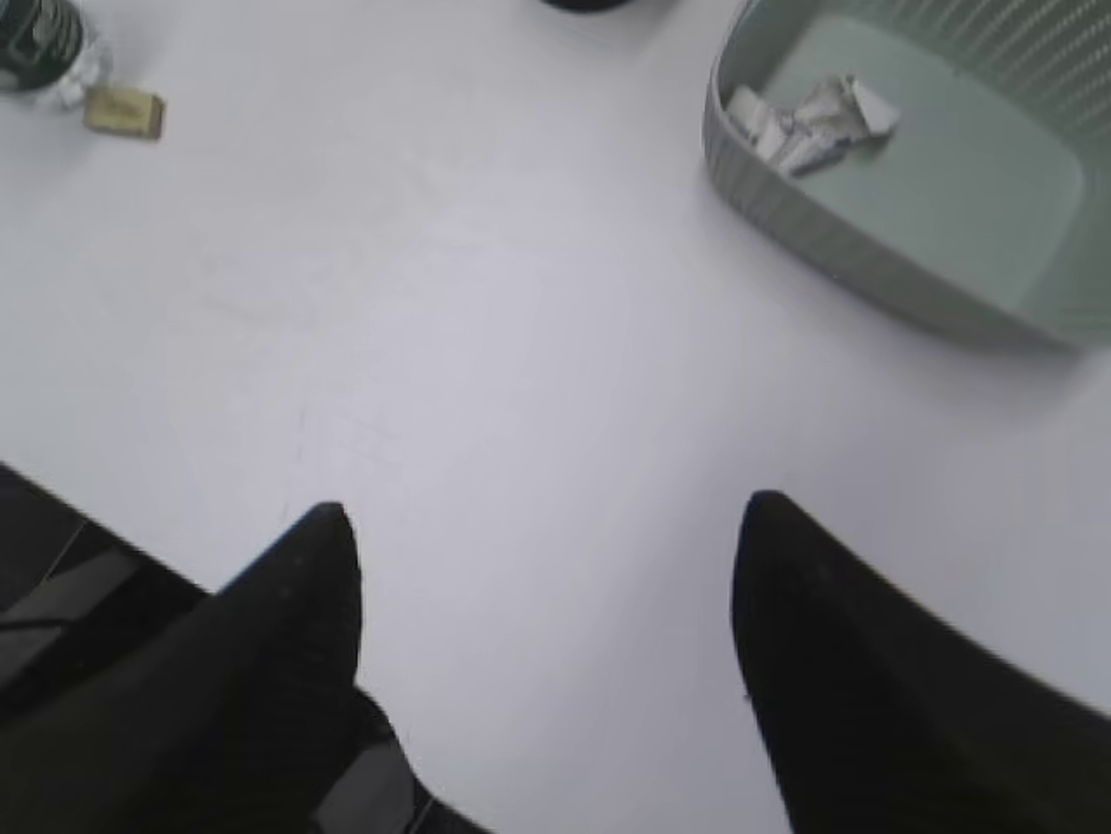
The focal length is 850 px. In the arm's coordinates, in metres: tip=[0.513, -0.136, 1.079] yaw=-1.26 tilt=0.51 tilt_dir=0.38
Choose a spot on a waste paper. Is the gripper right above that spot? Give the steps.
Waste paper: pixel (808, 124)
Where the gripper would land: (563, 488)
Gap right in the image: about 0.120 m
Gap up in the image: about 0.175 m
Image right, in the arm's axes = (cos(yaw), sin(yaw)) = (cos(-1.26), sin(-1.26)) = (0.306, -0.952)
Image up, in the arm's axes = (-sin(yaw), cos(yaw)) = (0.952, 0.306)
Move = gap right * image right + gap up * image up = 0.120 * (0.306, -0.952) + 0.175 * (0.952, 0.306) = (0.203, -0.061) m
Target = tip + move = (0.513, -0.136) + (0.203, -0.061) = (0.716, -0.197) m
Length of the move = sqrt(0.203^2 + (-0.061)^2) = 0.212 m
Lined up (within 0.02 m)? 0.212 >= 0.02, so no
